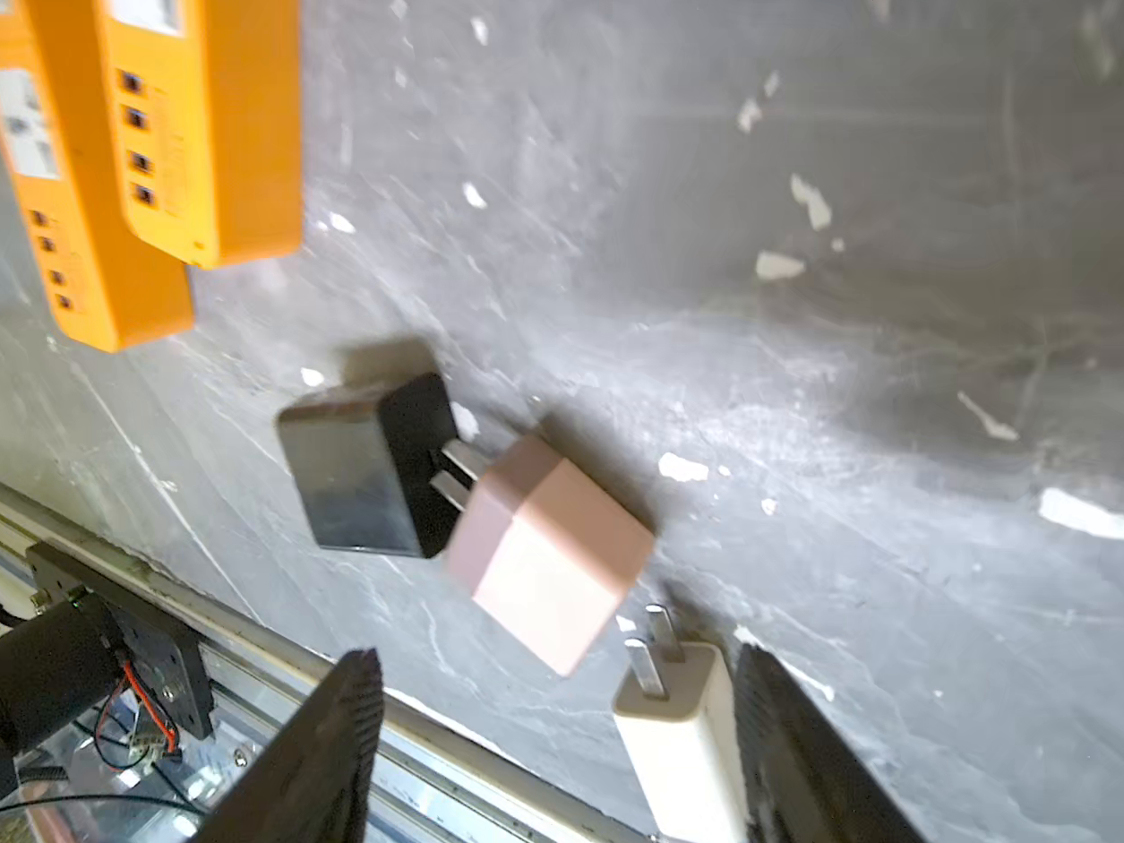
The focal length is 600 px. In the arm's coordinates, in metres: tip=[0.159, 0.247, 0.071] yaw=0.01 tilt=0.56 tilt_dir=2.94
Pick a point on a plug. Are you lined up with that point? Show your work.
Plug: at (548, 551)
Going straight down, the gripper lands at: (693, 469)
Offset right in the image ~ -0.025 m
Offset up in the image ~ -0.015 m
Image right, in the arm's axes = (cos(yaw), sin(yaw)) = (cos(0.01), sin(0.01)) = (1.000, 0.010)
Image up, in the arm's axes = (-sin(yaw), cos(yaw)) = (-0.010, 1.000)
Move = offset right * image right + offset up * image up = -0.025 * (1.000, 0.010) + (-0.015) * (-0.010, 1.000) = (-0.025, -0.015) m
Goal = tip + move = (0.159, 0.247) + (-0.025, -0.015) = (0.134, 0.232) m
Distance to move = sqrt((-0.025)**2 + (-0.015)**2) = 0.029 m
Lined up (within 0.02 m)? 0.029 >= 0.02, so no
